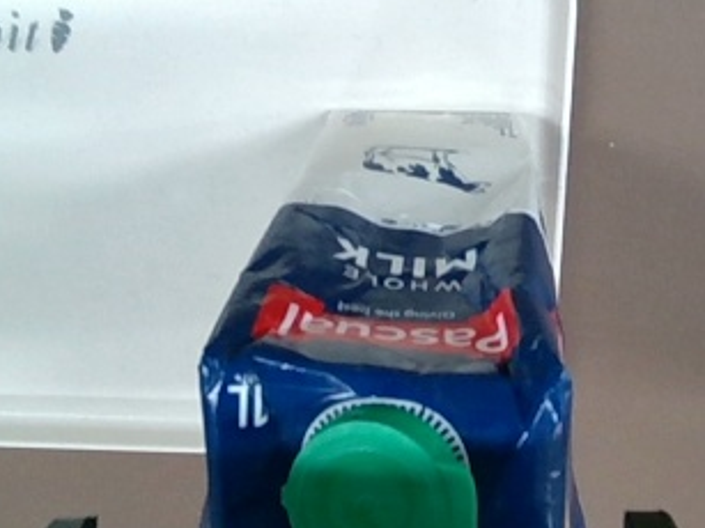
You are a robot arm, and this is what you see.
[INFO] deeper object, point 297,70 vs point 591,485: Point 591,485
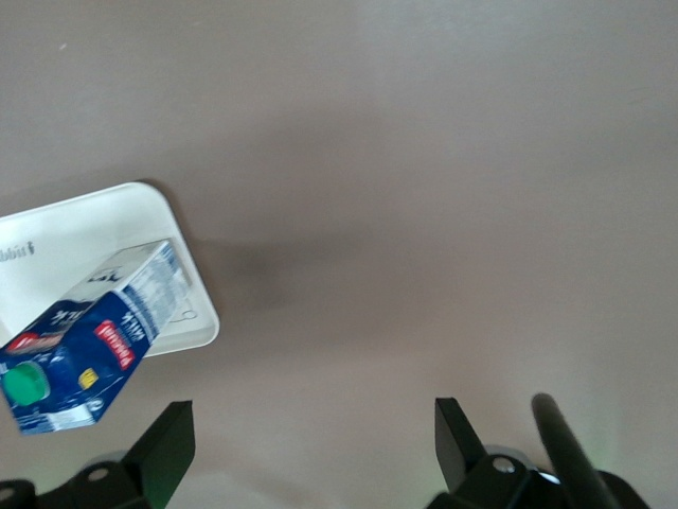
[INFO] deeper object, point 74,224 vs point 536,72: Point 74,224
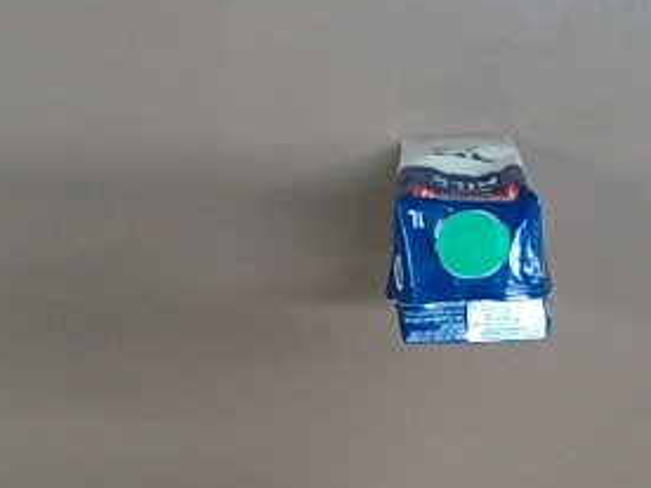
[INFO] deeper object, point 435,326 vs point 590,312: Point 590,312
